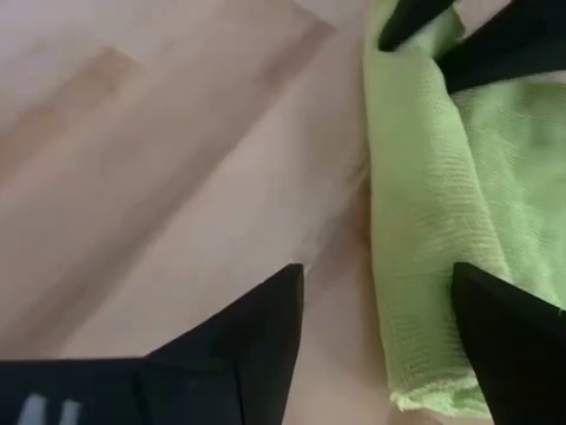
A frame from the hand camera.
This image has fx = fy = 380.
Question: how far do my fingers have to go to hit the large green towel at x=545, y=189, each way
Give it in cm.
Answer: Right: 7.3 centimetres, up: 1.0 centimetres, forward: 5.4 centimetres

